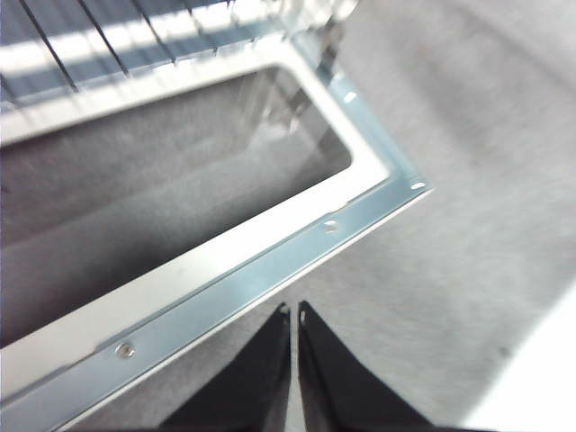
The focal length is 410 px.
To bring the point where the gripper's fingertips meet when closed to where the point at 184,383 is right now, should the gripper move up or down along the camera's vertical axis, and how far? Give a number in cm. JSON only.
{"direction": "down", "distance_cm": 5.8}

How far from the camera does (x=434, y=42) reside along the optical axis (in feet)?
1.406

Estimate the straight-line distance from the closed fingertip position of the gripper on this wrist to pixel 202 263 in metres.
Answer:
0.092

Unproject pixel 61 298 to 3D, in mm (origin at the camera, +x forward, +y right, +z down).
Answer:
(210, -119, 42)

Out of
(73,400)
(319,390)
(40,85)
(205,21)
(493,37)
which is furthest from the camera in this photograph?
(493,37)

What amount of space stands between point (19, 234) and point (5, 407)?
0.097m

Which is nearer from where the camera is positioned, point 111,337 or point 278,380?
point 278,380

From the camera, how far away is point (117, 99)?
0.752 ft

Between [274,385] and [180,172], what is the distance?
20.3 cm

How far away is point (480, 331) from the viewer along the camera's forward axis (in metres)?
0.295

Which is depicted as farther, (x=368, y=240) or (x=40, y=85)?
(x=368, y=240)

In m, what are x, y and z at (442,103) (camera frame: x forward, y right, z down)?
(0.391, 0.140, -0.107)

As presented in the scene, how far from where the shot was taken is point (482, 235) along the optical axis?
1.103ft

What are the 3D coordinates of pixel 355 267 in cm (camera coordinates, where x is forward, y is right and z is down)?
(28.0, 4.1, 3.5)

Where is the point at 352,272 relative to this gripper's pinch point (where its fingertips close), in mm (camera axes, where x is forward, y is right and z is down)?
(155, 38, 8)

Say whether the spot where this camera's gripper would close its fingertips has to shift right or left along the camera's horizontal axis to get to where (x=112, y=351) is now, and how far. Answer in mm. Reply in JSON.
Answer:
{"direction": "left", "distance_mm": 77}

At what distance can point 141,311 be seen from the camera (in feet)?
0.599

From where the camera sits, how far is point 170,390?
0.211m

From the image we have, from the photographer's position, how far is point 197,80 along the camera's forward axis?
0.259 m

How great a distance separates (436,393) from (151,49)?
0.276 metres

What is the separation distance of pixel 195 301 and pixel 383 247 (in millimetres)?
153

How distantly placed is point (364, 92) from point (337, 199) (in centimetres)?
15.3

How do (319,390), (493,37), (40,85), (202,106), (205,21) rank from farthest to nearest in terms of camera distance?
(493,37) → (202,106) → (205,21) → (40,85) → (319,390)

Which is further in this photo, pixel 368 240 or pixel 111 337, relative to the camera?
pixel 368 240

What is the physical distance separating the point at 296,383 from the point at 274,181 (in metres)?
0.132

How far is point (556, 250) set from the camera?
36.0 centimetres

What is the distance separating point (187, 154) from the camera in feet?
0.887
